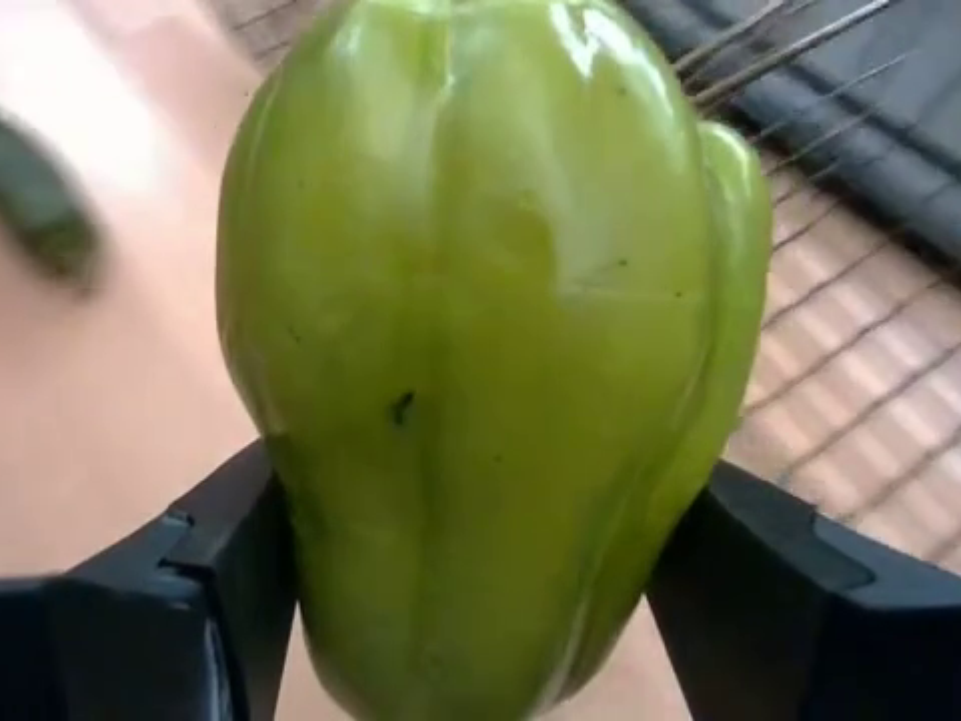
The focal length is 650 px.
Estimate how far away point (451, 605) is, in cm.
8.7
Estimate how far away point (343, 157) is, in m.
0.072
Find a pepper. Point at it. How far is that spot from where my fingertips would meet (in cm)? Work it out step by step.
Where the fingertips would meet: at (467, 470), depth ≈ 10.9 cm
Pepper: at (491, 343), depth ≈ 7.3 cm
Forward = object depth − fingertip depth = 7.3 − 10.9 = -3.6 cm
Right of the fingertips ≈ -0.1 cm
Down from the fingertips ≈ -2.0 cm
Total distance = √(forward² + right² + down²) = √((-3.6)² + (-0.1)² + (-2.0)²) = 4.1 cm
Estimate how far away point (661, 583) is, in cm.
8.8
